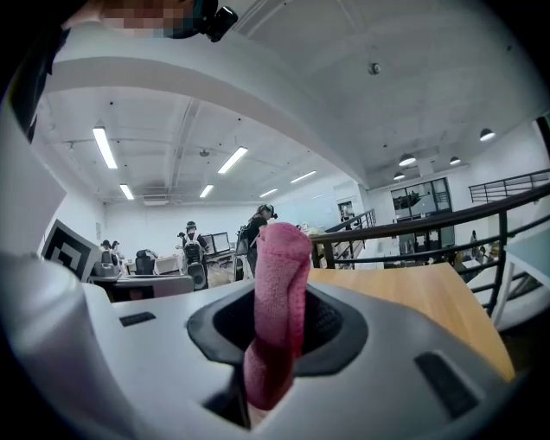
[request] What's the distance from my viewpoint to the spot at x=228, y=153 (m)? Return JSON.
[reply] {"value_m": 3.27}
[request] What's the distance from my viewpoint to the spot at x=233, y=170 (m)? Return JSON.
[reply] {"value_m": 4.37}
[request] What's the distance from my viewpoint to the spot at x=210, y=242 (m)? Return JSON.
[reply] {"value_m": 2.56}
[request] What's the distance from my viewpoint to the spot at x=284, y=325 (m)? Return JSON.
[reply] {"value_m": 0.07}
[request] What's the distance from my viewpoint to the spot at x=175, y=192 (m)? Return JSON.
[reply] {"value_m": 4.22}
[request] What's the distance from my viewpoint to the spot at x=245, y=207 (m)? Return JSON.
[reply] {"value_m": 6.07}
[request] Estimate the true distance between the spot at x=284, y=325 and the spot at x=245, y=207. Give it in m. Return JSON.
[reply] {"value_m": 6.20}
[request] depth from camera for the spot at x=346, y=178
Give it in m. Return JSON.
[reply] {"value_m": 4.66}
